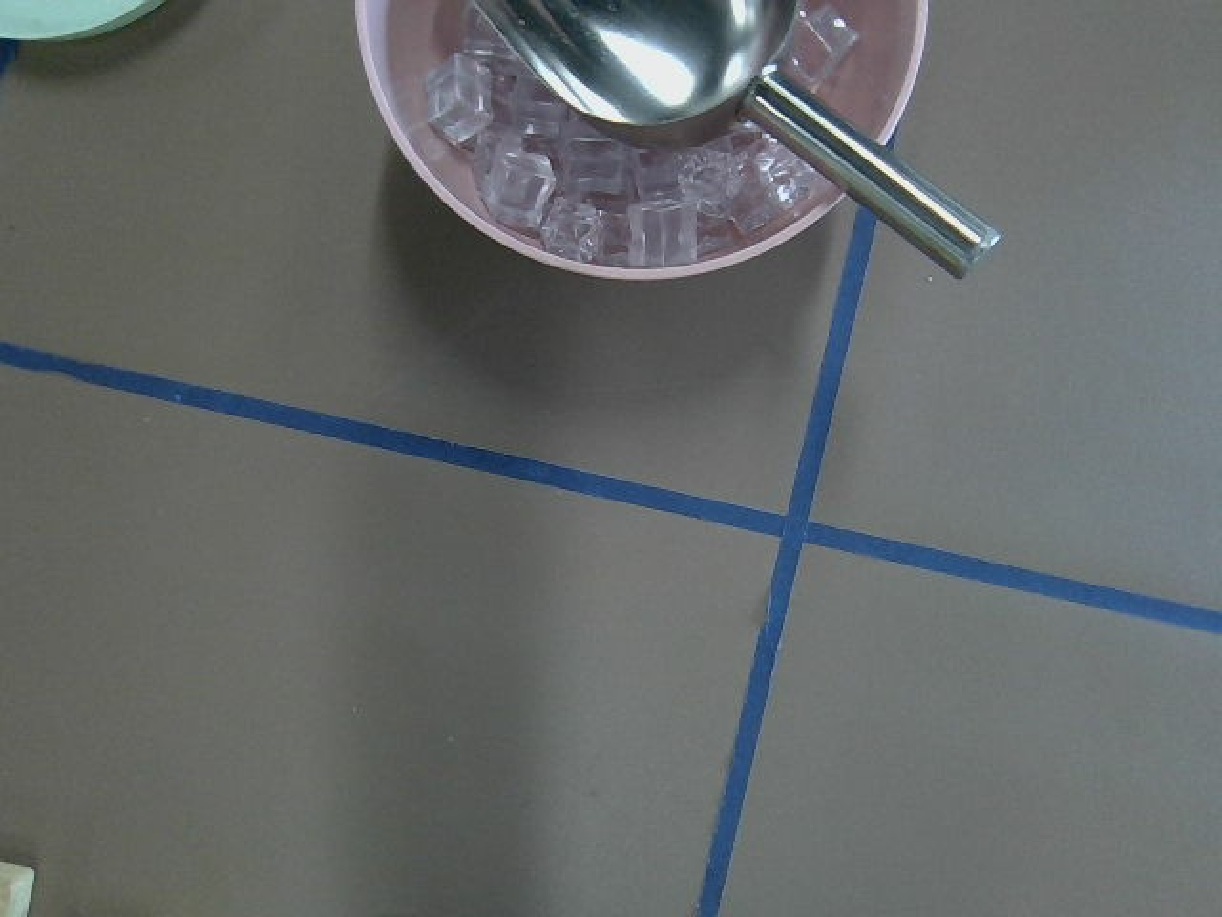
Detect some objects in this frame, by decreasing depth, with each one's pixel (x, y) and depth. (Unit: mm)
1. clear ice cube: [821, 39], 359 mm
2. clear ice cube: [592, 163], 354 mm
3. clear ice cube: [482, 39], 352 mm
4. clear ice cube: [535, 109], 351 mm
5. clear ice cube: [653, 170], 350 mm
6. clear ice cube: [520, 184], 347 mm
7. clear ice cube: [571, 228], 347 mm
8. clear ice cube: [709, 176], 346 mm
9. clear ice cube: [459, 90], 343 mm
10. clear ice cube: [663, 234], 342 mm
11. clear ice cube: [789, 180], 339 mm
12. pink bowl: [400, 41], 334 mm
13. metal scoop: [652, 71], 297 mm

